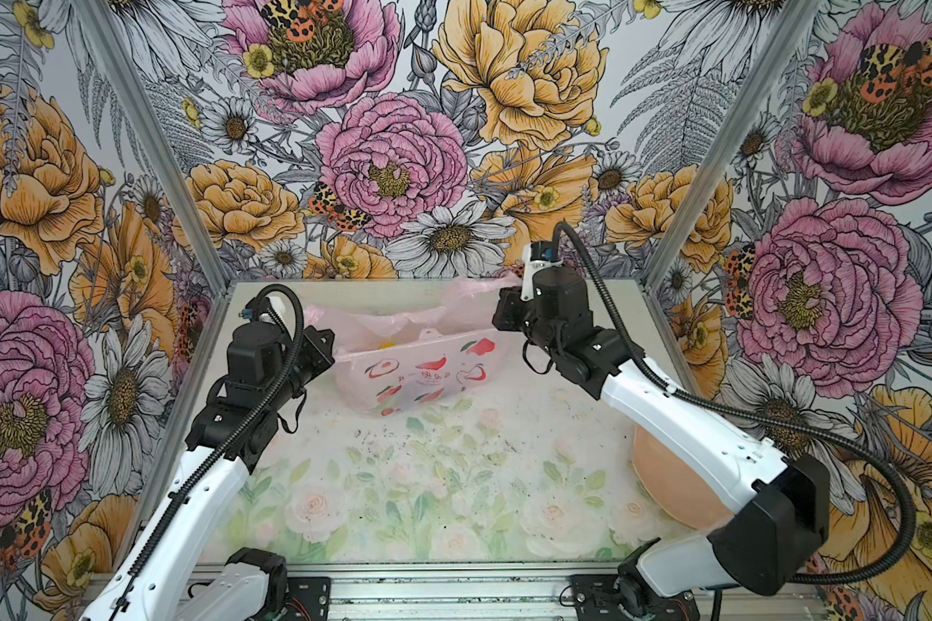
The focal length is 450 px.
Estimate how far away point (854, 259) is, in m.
0.699
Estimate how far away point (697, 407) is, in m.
0.489
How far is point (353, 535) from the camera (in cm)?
82.5
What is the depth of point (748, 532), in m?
0.430
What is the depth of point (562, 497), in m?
0.875
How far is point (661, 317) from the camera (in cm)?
122.5
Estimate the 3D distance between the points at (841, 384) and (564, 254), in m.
0.638
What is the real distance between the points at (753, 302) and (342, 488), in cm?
90.0
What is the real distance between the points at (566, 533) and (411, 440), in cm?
34.2
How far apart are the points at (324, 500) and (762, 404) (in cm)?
87.2
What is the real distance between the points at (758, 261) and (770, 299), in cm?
8.1
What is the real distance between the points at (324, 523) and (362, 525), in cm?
7.6
